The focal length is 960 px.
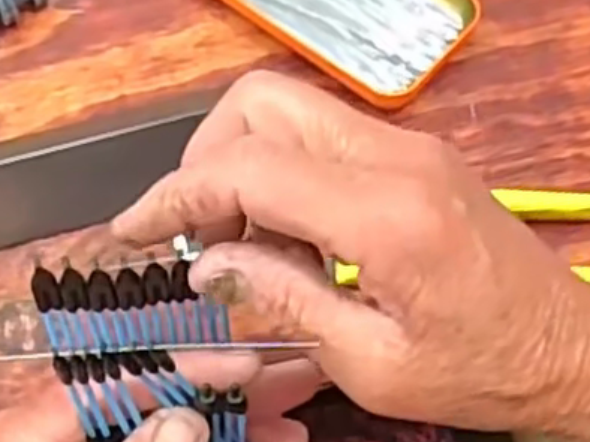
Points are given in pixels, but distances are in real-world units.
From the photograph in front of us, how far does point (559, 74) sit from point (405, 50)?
0.253 ft

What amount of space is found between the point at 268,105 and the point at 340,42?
0.691 feet

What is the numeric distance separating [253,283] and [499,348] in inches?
2.71

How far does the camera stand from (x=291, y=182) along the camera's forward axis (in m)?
0.253

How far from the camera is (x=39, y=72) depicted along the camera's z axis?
0.468 meters

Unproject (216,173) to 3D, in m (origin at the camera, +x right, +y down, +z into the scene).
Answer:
(-0.021, -0.013, 0.257)

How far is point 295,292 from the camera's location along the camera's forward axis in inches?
10.52

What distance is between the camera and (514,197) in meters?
0.439

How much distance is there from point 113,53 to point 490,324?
0.932 ft

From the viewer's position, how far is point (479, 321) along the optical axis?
255 millimetres

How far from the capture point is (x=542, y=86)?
1.562 ft

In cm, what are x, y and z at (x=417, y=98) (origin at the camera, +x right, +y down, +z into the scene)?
(5.8, -5.8, 46.5)

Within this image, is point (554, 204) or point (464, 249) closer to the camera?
point (464, 249)

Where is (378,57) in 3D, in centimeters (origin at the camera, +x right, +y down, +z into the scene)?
(4.0, -7.8, 46.9)

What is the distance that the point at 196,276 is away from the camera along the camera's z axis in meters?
0.272

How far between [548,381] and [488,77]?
0.242 m

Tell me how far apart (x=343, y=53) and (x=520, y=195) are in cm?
10.9

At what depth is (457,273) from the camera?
0.251 m

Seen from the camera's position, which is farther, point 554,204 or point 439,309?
point 554,204

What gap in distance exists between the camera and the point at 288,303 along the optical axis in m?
0.267

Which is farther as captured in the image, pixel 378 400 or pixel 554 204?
pixel 554 204
